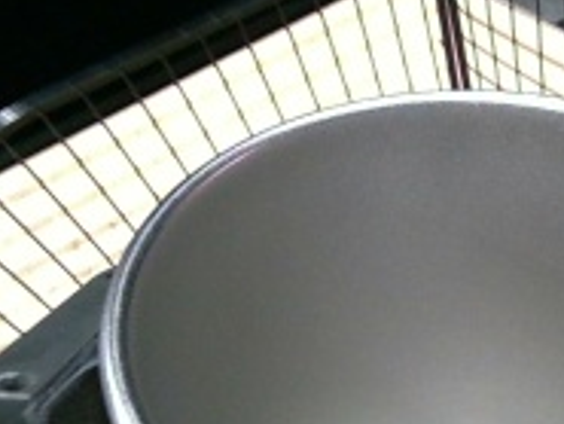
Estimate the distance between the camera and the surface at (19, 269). about 16.7 inches
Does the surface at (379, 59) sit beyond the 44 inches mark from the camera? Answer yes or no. no
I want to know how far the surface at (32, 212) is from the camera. about 18.2 inches
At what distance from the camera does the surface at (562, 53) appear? about 16.1 inches
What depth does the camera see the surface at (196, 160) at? about 17.7 inches
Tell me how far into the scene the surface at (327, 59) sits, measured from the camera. about 19.2 inches
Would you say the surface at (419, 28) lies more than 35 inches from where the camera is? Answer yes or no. no
